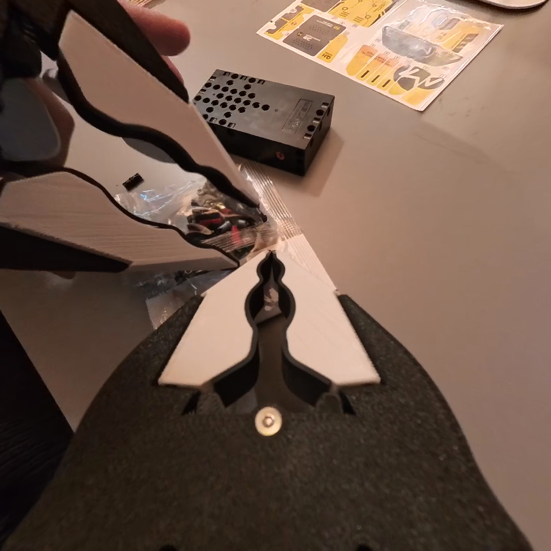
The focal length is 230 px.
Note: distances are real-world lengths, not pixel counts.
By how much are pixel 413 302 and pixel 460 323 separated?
28 mm

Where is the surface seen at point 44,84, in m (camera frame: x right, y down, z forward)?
(-0.090, -0.074, 0.090)

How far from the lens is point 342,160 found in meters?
0.183

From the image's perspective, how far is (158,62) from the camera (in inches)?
3.58

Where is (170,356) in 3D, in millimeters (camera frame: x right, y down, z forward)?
(-32, 25, 71)

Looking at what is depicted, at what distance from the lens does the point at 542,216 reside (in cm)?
15.3

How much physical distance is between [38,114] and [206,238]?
0.311 ft

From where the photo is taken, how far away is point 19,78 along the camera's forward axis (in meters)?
0.081

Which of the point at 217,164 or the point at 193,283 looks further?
the point at 193,283

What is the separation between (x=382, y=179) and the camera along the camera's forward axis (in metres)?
0.174

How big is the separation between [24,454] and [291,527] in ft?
0.628

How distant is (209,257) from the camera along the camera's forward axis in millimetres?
125

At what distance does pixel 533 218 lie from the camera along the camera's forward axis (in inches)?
6.04

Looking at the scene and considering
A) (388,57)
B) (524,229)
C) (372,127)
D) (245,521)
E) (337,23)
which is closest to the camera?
(245,521)

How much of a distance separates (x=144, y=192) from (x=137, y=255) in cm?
11.9

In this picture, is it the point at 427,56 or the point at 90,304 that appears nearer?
the point at 90,304

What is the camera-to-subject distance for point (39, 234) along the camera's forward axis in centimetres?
7.8

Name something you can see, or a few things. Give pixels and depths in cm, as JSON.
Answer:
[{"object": "yellow-and-black sticker sheet", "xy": [387, 44], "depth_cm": 21.8}, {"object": "black perforated rectangular box", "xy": [268, 119], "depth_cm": 17.0}]
